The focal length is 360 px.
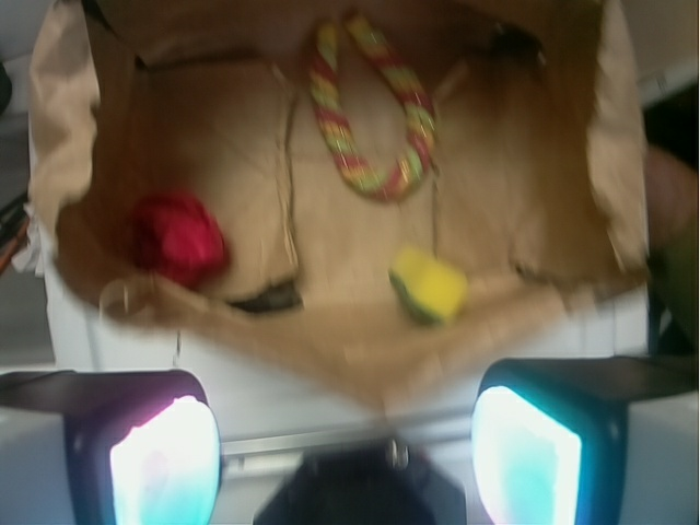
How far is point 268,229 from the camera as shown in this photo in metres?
0.236

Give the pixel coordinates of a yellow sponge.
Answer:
(430, 284)

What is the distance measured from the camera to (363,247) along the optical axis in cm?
24.1

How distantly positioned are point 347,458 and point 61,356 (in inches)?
8.80

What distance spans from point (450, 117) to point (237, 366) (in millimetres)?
225

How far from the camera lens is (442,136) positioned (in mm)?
236

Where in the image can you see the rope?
[420, 125]

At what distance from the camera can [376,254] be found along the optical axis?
0.791ft

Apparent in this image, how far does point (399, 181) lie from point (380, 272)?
2.44 inches

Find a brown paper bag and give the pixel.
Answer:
(329, 328)

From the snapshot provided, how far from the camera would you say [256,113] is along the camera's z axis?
0.778 ft

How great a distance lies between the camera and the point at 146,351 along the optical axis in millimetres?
254

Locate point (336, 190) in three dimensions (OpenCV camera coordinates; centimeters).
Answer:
(0.3, -5.1, 24.1)

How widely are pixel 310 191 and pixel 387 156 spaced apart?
0.186ft

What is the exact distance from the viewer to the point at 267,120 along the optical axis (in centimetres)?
23.8

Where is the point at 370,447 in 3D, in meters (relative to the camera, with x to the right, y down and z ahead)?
(0.027, 0.131, 0.259)

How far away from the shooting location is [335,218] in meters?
0.241
